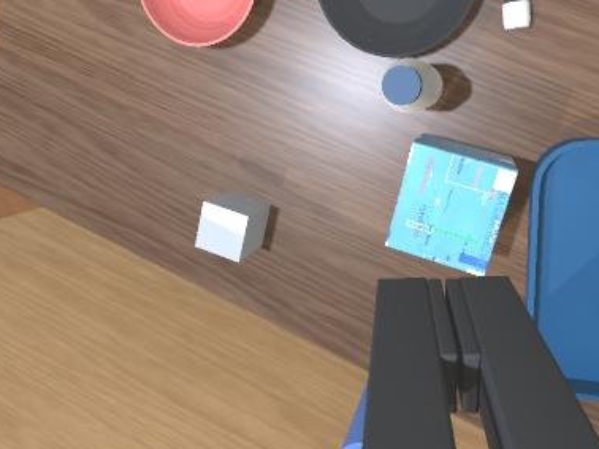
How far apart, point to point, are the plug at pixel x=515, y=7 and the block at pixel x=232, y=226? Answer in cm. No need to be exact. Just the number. 35
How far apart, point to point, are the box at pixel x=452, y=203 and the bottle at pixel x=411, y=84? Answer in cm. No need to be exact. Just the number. 11
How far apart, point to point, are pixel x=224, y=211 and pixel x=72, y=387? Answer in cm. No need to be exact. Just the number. 25
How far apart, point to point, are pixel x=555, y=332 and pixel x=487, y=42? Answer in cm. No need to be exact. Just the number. 30
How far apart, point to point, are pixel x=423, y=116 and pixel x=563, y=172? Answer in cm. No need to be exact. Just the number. 15
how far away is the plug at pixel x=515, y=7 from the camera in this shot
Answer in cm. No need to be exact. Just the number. 36
